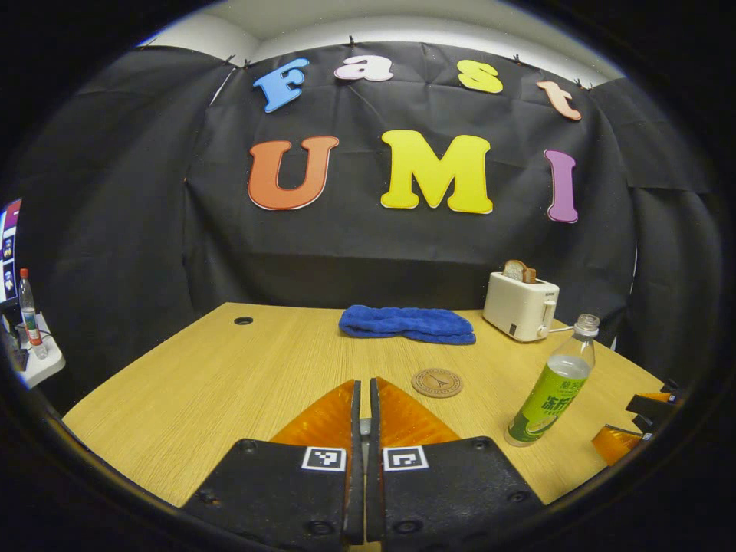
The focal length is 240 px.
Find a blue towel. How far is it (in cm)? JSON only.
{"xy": [426, 324], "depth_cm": 56.2}
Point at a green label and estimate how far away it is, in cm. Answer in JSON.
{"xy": [556, 388], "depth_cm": 16.1}
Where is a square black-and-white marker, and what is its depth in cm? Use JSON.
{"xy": [323, 458], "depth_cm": 6.1}
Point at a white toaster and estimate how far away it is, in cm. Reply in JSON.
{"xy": [518, 309], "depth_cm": 49.0}
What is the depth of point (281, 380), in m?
0.37
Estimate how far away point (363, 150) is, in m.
0.66
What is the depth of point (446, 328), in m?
0.54
